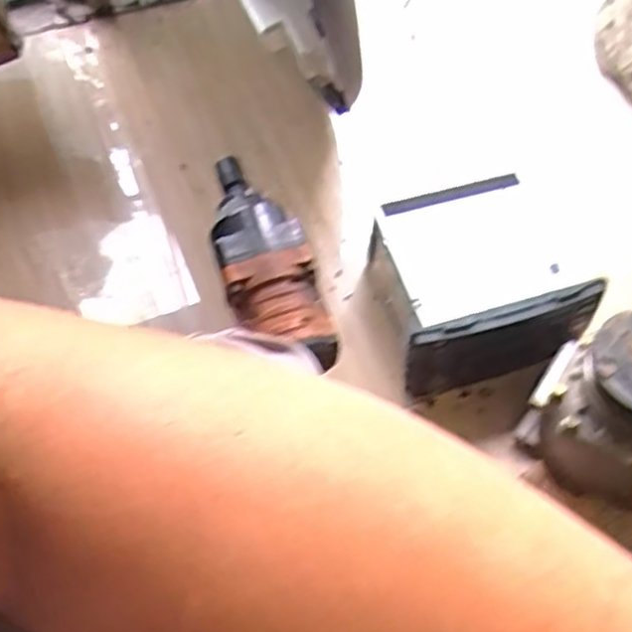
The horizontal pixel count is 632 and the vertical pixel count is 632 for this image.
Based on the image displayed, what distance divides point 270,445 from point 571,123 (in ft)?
3.240

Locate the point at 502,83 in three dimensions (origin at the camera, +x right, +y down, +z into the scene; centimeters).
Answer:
(27.9, -34.7, 107.2)

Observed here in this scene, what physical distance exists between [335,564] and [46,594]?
0.231 feet

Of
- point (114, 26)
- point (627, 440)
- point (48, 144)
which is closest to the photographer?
point (627, 440)

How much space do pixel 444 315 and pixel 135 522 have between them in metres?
0.597

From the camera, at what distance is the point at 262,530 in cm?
16.8

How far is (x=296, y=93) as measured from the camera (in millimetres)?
949

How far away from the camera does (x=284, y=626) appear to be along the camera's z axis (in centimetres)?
16.8

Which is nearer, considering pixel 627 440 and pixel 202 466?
pixel 202 466

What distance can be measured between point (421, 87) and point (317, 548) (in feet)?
3.192

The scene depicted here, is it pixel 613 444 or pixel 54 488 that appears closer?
pixel 54 488

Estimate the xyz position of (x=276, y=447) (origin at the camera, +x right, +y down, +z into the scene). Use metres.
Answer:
(-0.009, 0.032, 0.178)

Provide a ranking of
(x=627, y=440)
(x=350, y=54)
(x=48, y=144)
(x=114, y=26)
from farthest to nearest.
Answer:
(x=114, y=26) → (x=48, y=144) → (x=350, y=54) → (x=627, y=440)

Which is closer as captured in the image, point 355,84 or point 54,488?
point 54,488

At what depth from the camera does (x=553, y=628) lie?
0.177 meters

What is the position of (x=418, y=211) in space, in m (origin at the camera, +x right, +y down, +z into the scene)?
(0.113, -0.114, 0.787)

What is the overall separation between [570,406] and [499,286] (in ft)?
0.515

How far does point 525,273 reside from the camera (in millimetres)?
768

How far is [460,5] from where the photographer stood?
117.3 cm

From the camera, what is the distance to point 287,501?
0.561ft

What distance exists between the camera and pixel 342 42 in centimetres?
72.7

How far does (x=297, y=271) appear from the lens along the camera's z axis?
54.2cm

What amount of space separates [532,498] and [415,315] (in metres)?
0.534
